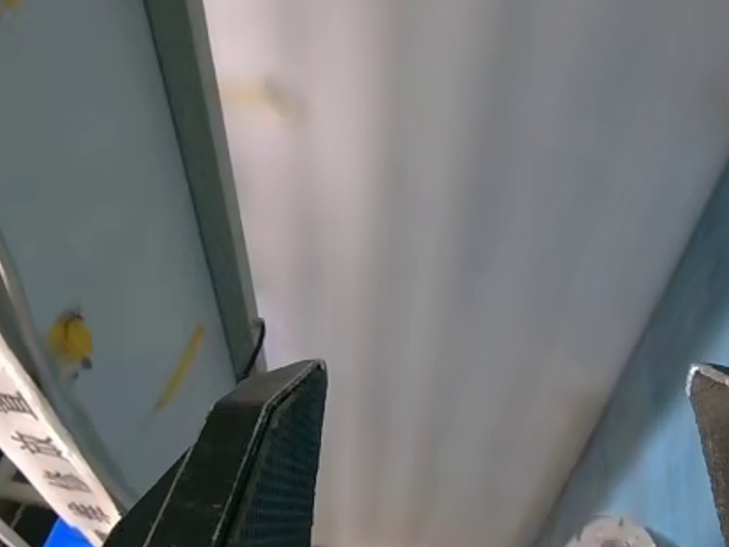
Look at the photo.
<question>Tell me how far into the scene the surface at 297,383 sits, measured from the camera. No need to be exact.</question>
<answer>9 cm</answer>
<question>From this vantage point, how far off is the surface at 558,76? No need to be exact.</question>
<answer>56 cm</answer>
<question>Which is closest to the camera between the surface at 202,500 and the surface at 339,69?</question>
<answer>the surface at 202,500</answer>
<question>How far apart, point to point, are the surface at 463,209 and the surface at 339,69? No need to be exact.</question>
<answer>18 cm</answer>
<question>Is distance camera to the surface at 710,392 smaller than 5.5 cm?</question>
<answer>no</answer>
